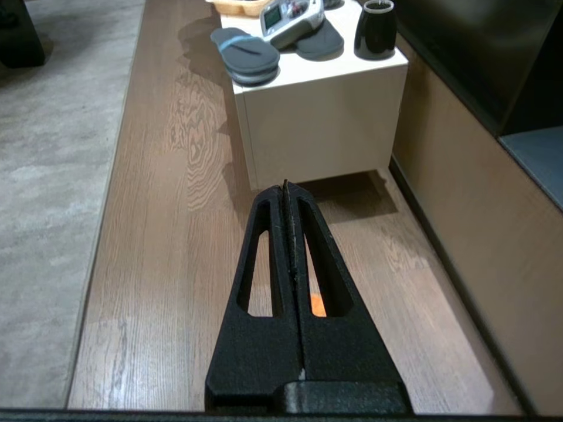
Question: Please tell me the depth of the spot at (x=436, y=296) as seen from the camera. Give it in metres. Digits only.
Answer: 0.905

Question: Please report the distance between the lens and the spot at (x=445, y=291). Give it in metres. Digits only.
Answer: 0.914

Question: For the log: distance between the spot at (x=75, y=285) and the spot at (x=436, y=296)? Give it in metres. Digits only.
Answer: 0.907

